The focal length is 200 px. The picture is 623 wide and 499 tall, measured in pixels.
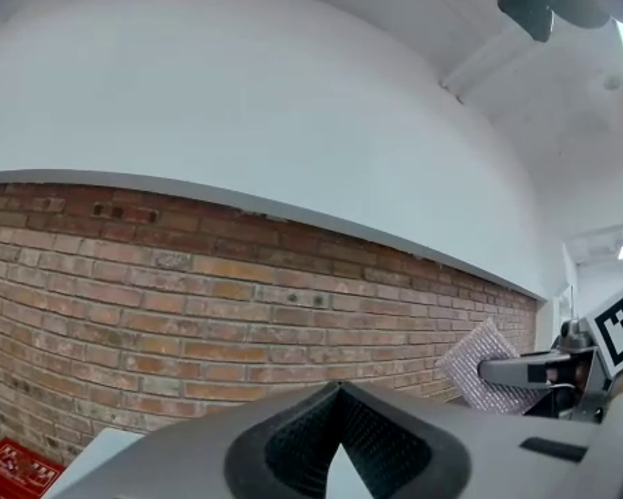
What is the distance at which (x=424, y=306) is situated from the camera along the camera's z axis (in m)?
0.77

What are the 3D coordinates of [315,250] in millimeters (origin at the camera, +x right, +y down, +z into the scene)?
(13, 2, 663)

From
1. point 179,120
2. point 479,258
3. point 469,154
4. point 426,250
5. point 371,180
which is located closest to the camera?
point 179,120

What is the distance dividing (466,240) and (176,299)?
3.593 ft

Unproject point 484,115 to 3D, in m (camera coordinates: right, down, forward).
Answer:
(1.568, -1.363, 1.426)

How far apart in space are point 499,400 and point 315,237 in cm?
60.8

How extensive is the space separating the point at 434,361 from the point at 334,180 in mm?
848

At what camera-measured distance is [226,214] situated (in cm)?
59.7

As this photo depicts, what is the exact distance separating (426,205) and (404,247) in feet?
0.62

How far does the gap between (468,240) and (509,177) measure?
1219 mm

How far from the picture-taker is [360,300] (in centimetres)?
67.4

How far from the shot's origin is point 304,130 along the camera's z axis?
586 mm

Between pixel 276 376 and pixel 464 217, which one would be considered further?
pixel 464 217

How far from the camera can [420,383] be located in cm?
67.3

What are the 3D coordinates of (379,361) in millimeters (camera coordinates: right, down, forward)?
(242, 402, 639)

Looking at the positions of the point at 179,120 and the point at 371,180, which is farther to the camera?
the point at 371,180

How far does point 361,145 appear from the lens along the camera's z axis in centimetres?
65.2

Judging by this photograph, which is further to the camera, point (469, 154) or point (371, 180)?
point (469, 154)

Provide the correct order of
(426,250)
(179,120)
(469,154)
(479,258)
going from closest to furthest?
(179,120) < (426,250) < (479,258) < (469,154)

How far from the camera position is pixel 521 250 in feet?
3.51

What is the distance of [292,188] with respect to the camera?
52.6cm

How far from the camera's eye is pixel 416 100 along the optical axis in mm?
901

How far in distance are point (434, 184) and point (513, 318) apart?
1.35 metres
